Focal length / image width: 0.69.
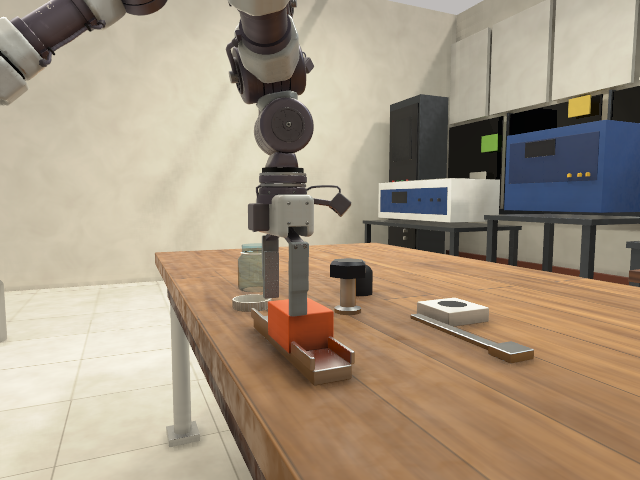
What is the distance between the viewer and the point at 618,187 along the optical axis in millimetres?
3068

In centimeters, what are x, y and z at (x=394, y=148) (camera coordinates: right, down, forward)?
(102.0, -125.3, 608.0)

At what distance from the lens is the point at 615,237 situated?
4.729m

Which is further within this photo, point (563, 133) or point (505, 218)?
point (505, 218)

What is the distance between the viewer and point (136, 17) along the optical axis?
5.026 m

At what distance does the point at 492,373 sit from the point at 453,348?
9.5 cm

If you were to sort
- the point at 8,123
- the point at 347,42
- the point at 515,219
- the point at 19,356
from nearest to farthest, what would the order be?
1. the point at 19,356
2. the point at 515,219
3. the point at 8,123
4. the point at 347,42

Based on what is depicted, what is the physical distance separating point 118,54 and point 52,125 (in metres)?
1.070

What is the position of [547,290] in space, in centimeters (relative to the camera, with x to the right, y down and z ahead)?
(54.2, 12.0, 105.7)

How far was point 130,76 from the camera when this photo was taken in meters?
5.051

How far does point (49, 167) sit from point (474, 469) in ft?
17.983

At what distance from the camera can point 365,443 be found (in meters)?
0.392

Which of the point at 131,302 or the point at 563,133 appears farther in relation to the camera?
the point at 131,302

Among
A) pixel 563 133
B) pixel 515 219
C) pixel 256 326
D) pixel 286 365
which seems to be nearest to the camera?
pixel 286 365

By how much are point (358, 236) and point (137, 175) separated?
304.3 centimetres

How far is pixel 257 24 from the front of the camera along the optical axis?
0.464 metres

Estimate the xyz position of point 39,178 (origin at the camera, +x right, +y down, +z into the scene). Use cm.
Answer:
(-301.7, -66.2, 477.5)

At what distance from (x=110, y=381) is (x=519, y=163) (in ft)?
10.868

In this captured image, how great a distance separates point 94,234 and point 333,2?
4.266m

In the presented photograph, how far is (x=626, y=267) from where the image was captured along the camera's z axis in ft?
15.211

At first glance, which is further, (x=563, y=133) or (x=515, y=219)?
(x=515, y=219)

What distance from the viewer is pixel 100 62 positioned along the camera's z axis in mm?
4918

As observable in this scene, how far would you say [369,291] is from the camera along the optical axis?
3.279 ft
